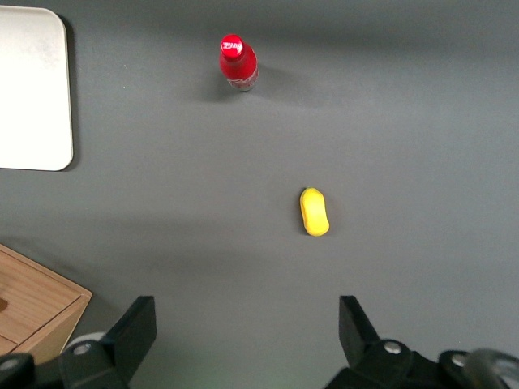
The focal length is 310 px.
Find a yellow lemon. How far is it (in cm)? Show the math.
Pixel: (314, 211)
Edges: (309, 187), (318, 236)
Apparent size = √((318 - 309)² + (236 - 187)²) = 50 px
Real size ≈ 8.6 cm
Distance = focal length × real size / apparent size = 310 × 8.6 / 50 = 53.3 cm
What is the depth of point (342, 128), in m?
0.551
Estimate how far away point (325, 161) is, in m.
0.561
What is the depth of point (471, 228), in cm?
58.6
